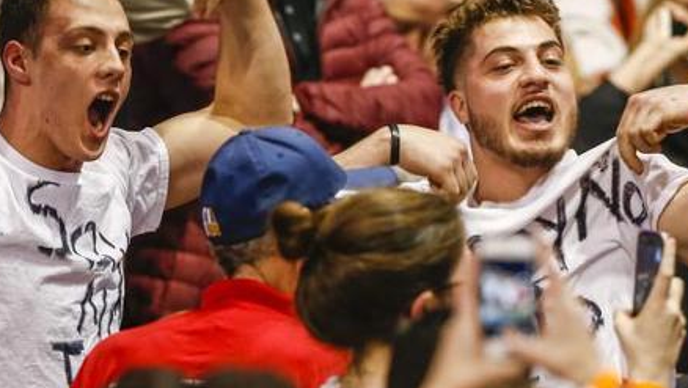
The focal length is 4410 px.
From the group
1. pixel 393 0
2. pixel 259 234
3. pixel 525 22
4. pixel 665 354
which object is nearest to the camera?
pixel 665 354

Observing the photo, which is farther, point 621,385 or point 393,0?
point 393,0

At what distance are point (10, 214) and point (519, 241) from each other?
128 inches

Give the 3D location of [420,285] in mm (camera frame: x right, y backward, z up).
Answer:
(136, -7850, -162)

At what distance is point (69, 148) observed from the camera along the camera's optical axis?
10.1 metres

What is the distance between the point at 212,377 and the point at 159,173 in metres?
4.63

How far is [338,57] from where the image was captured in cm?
1283

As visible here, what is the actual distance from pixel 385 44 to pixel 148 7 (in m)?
1.23

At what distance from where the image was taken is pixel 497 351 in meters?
6.35

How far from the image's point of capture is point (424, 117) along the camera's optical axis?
41.2 feet

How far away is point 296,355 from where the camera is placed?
334 inches

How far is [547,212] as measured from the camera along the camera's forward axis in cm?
1041

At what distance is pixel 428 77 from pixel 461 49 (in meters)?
1.68

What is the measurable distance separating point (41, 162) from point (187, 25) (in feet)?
7.09

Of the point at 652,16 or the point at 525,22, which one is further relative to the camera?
the point at 652,16

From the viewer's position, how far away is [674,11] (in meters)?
14.3

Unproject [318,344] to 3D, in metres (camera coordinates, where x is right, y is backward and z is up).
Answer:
(-0.05, -8.51, -0.29)

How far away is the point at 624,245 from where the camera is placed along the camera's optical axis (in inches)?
406

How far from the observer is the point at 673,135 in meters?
14.0

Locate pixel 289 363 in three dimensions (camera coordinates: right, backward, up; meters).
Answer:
(-0.10, -8.47, -0.33)

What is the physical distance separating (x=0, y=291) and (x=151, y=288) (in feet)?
6.87

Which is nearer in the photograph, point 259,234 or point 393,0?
point 259,234

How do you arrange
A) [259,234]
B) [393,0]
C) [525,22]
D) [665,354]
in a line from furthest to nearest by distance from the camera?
[393,0], [525,22], [259,234], [665,354]
